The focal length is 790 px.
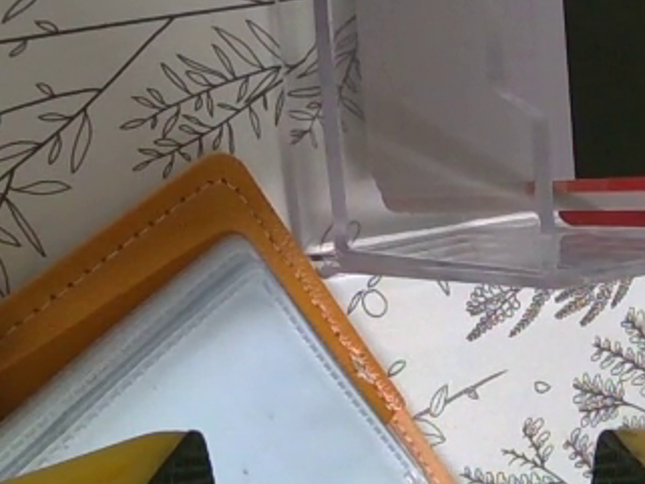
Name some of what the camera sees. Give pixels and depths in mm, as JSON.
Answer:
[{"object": "orange card holder", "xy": [139, 300], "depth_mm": 122}]

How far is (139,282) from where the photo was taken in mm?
122

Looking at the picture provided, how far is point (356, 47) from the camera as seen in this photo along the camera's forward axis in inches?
5.48

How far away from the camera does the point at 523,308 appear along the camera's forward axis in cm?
16.0

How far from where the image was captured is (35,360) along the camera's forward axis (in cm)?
11.6

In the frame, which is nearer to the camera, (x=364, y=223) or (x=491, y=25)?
(x=491, y=25)

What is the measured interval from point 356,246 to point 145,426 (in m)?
0.048

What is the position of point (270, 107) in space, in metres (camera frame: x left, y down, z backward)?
(0.009, -0.023, -0.134)

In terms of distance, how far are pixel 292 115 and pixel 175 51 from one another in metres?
0.022

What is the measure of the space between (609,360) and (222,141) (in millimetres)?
100

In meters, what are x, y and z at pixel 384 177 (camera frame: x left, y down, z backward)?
(-0.011, -0.012, -0.142)

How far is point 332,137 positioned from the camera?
5.48 inches

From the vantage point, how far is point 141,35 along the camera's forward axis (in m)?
0.124

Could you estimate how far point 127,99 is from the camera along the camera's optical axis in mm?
125

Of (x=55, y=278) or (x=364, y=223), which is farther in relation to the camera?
(x=364, y=223)

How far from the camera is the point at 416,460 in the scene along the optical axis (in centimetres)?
14.9

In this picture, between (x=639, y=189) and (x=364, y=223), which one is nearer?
(x=639, y=189)
